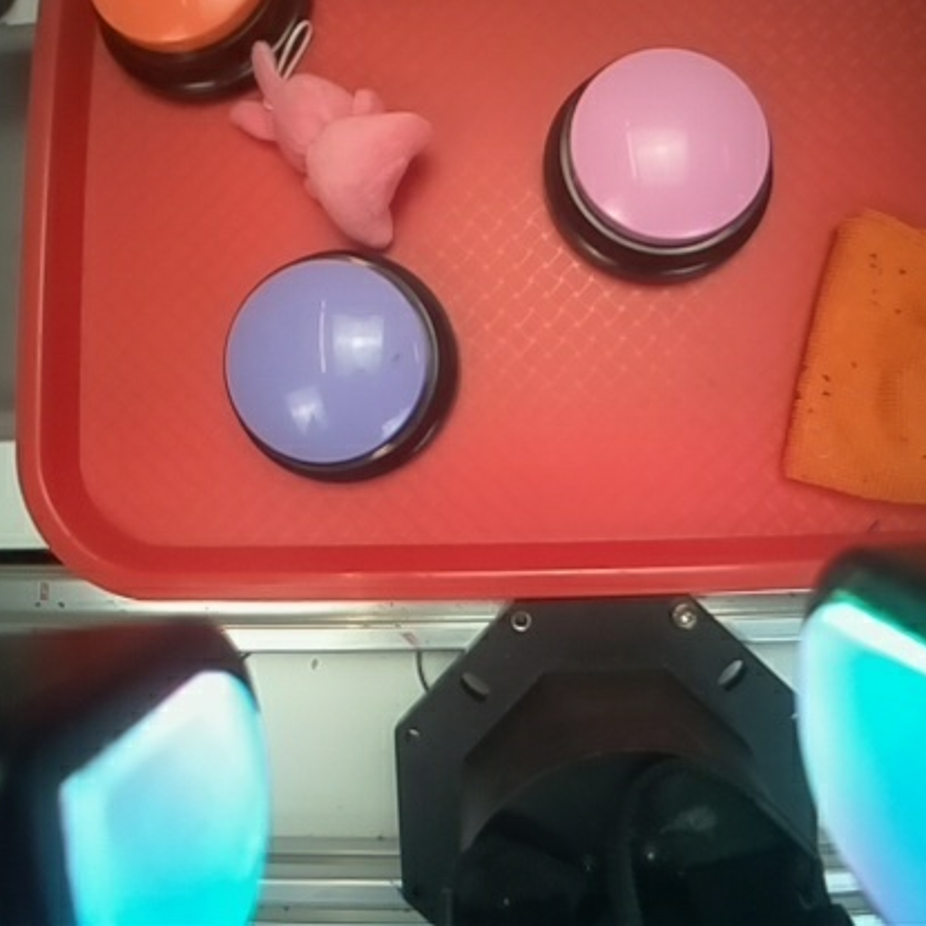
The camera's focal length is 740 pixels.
Nudge the bluish-purple button at column 333, row 355 a little leftward in the picture: are the pink button at column 668, row 146 and the bluish-purple button at column 333, row 355 then closer together or further apart? -> Further apart
With y measured upward from the image's bottom edge, which of the bluish-purple button at column 333, row 355 or the pink plush toy comes first when sorting by y ascending? -> The bluish-purple button
To move the pink button at column 668, row 146 to the centre of the picture, should it be slid right or left? -> Left
